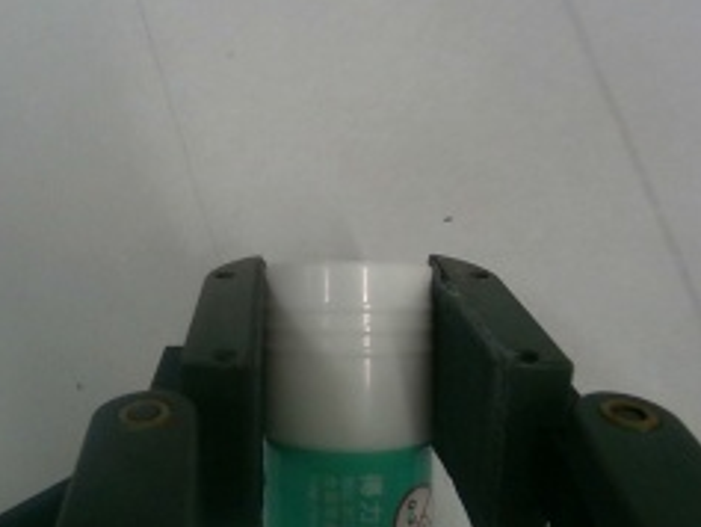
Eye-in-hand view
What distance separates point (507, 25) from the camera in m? 0.148 m
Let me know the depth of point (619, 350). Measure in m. 0.137 m
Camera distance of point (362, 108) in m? 0.142 m
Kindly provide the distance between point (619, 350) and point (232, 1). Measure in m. 0.112 m
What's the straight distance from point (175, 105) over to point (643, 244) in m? 0.104 m
